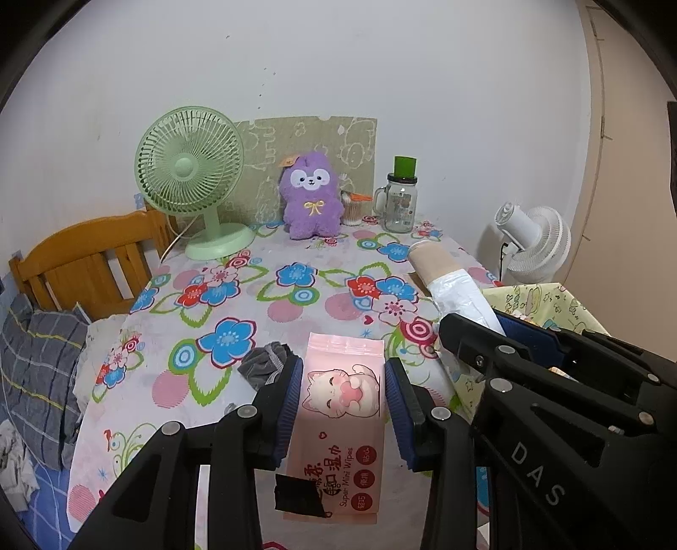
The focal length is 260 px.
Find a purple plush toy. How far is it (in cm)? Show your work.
Position in the image: (309, 186)
Edges: (284, 199), (338, 191)
Size in pixels = √((338 - 284)² + (199 - 191)²) = 55 px
True size ≈ 12.5 cm
Depth = focal length · true size / size in pixels = 260 · 12.5 / 55 = 59.1 cm
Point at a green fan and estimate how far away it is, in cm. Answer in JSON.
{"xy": [189, 157], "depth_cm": 34.1}
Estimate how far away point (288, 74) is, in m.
0.45
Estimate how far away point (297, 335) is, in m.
0.34
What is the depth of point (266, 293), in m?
0.41
